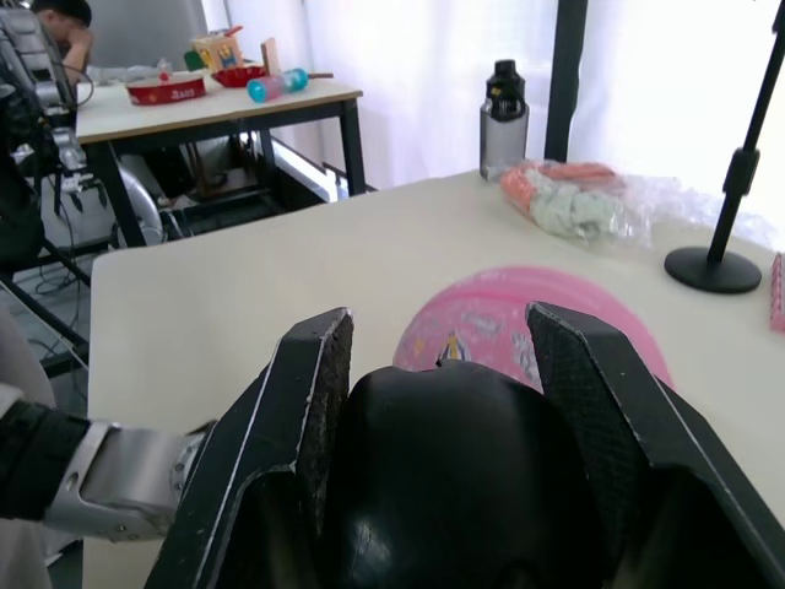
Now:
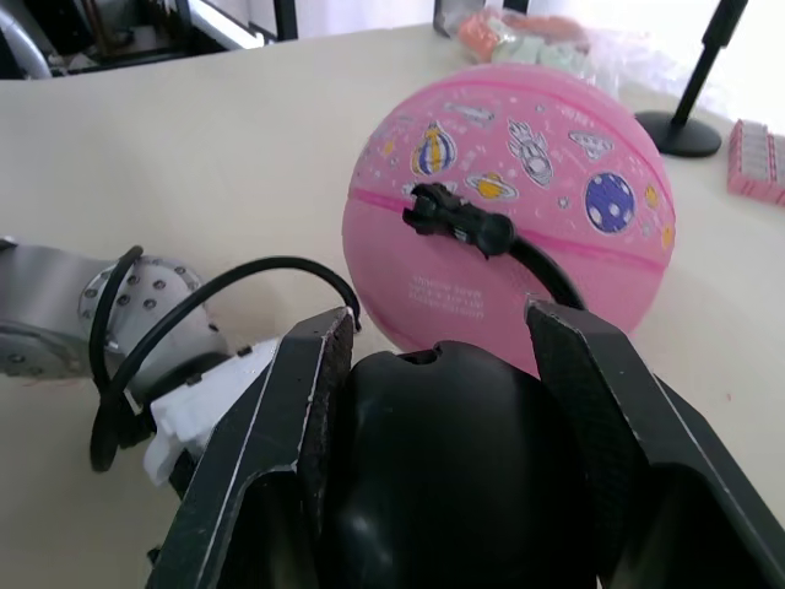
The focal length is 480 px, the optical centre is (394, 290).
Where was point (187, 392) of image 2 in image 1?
hidden
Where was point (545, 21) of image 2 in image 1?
[579, 169]
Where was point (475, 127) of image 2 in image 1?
[484, 337]
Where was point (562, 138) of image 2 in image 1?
hidden
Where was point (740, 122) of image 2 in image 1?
[779, 255]
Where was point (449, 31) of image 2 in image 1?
[493, 181]
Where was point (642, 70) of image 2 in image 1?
[674, 211]
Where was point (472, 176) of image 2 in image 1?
hidden
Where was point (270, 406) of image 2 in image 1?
on the gripper
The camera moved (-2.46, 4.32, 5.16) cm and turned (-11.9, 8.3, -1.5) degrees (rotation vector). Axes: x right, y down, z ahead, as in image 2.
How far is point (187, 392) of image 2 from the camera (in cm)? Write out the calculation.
Same point in image 1: hidden, so can't triangulate
Depth: about 19.5 cm
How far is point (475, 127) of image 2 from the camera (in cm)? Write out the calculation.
Same point in image 1: (484, 337)
Lens distortion: small
Corrected for the turn = (484, 337) rotated by (11.9, -8.3, 1.5) degrees = (413, 238)
Parallax in y = 238 - 127 = 111 px
Pixels from centre = 238 - 290 = -52 px
Depth = (focal length * move down - pixels from centre * move ahead) / parallax = (480 * 4.32 - (-52) * 5.16) / 111 = (2073.6 - (-268.32)) / 111 = 2341.92 / 111 = 21.1 cm
